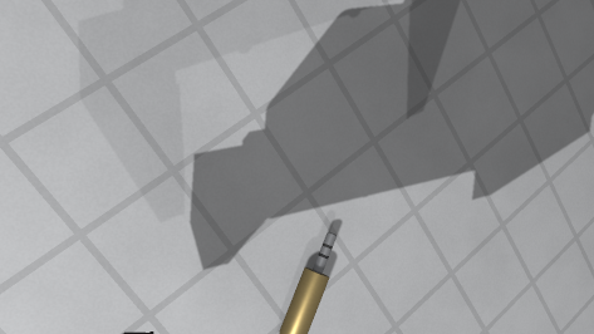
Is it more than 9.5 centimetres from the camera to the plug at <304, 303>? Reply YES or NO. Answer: YES
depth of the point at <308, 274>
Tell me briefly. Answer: It's about 13.8 centimetres away.
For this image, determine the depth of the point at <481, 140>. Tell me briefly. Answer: Estimated at 17.1 centimetres.
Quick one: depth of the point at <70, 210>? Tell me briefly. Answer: Looks like 12.0 centimetres.
